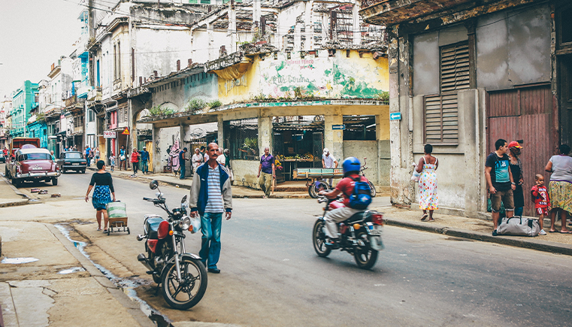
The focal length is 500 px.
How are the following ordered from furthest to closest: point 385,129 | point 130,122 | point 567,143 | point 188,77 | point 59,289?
point 130,122, point 188,77, point 385,129, point 567,143, point 59,289

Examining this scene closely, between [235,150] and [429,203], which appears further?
[235,150]

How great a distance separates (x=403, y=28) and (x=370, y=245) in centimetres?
928

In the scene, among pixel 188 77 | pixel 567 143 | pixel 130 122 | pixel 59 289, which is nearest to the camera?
pixel 59 289

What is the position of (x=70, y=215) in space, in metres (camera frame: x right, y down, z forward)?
(-6.25, 1.50, 14.48)

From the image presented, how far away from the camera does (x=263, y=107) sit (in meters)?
22.6

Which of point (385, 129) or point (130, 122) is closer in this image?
point (385, 129)

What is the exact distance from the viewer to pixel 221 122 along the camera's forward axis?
26148 millimetres

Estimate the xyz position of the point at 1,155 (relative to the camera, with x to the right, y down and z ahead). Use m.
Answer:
(-35.04, -0.92, 61.44)

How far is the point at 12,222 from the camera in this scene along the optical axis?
1239 cm

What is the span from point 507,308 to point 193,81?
83.0ft

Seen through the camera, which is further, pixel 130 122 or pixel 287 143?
pixel 130 122

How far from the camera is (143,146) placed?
37.3 m

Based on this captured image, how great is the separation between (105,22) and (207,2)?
10.6 meters

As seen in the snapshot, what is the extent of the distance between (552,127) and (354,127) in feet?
42.8

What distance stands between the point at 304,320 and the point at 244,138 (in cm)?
1974

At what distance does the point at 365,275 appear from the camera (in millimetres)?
6880

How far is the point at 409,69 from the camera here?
14420mm

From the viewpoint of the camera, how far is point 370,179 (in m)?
23.1

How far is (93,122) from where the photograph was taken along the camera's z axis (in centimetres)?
5203

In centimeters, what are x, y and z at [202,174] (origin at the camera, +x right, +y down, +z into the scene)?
(-117, 15, 702)

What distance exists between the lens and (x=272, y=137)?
2274 cm

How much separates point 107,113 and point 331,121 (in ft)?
100
